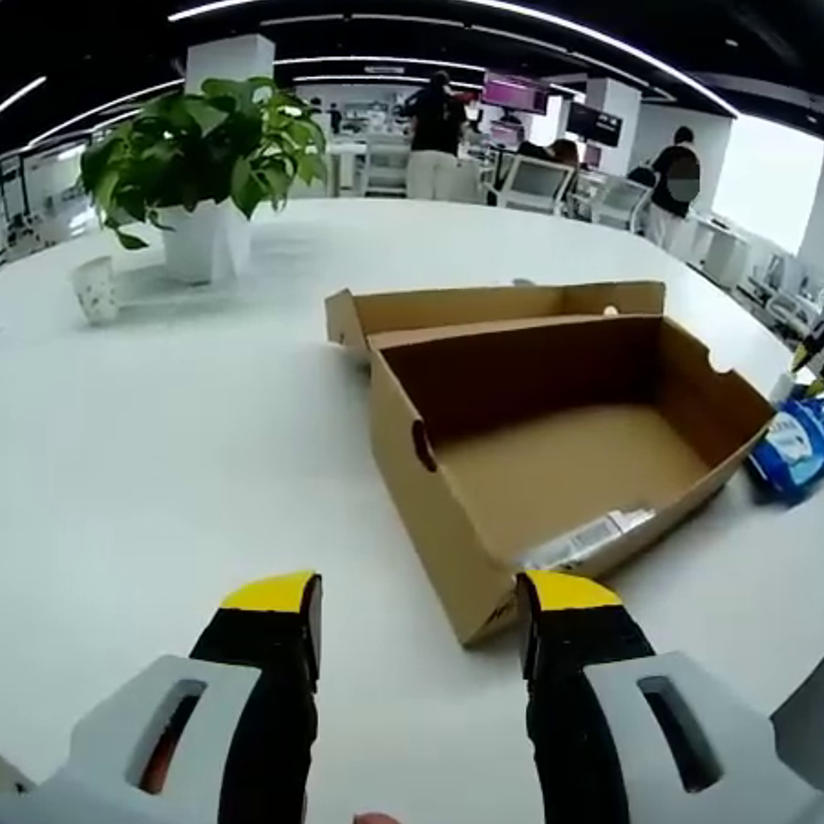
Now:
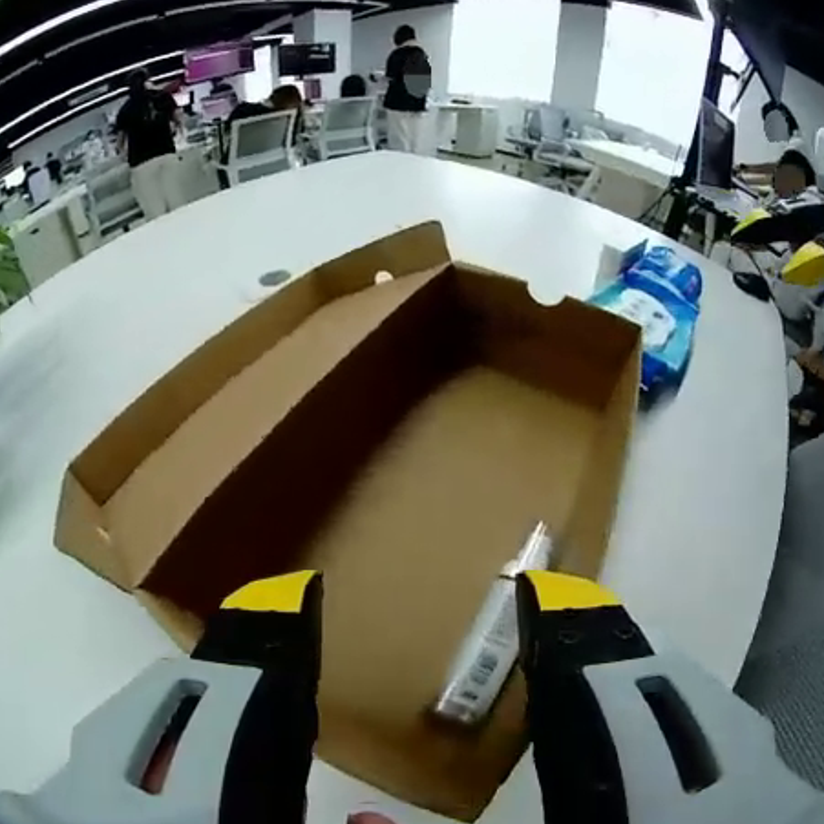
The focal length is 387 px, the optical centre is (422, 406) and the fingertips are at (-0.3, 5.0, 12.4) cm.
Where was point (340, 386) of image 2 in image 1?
[549, 350]
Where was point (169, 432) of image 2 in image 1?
[412, 327]
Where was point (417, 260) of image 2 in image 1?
[639, 307]
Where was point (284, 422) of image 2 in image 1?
[504, 334]
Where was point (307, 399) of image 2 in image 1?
[525, 333]
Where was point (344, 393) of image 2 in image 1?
[550, 358]
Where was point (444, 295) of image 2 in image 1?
[648, 337]
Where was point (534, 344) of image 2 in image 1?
[696, 404]
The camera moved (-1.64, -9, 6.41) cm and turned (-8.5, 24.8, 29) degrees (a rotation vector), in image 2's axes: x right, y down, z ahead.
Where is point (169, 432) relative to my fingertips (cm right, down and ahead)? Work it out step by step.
Match in image 1: (412, 327)
Lens distortion: significant, but it mostly cancels in the depth
Without the rotation = (412, 327) rotated by (8.5, -24.8, -29) degrees = (171, 316)
Shift in y = 316 - 432 = -116 px
Pixels from centre = 316 - 406 = -90 px
Depth = (focal length * move down - pixels from centre * move ahead) / shift = (387 * (-9) - (-90) * 6.41) / (-116) = (-3483 - (-576.9)) / (-116) = -2906.1 / (-116) = 25.1 cm
Right of the camera ~ -19.6 cm
Down from the camera ~ 2.0 cm
Offset = (right, down, depth) - fingertips = (-19.6, 2.0, 25.1) - (-0.3, 5.0, 12.4) = (-19.3, -3.0, 12.7) cm
Would the fingertips close on that exact spot? no
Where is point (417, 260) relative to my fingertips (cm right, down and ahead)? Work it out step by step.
Match in image 1: (639, 307)
Lens distortion: too large to triangulate
Depth by eye ~ 30.0 cm
Right of the camera ~ -0.4 cm
Down from the camera ~ -11.9 cm
Offset = (right, down, depth) - fingertips = (-0.4, -11.9, 30.0) - (-0.3, 5.0, 12.4) = (-0.1, -16.9, 17.6) cm
Would the fingertips close on that exact spot? no
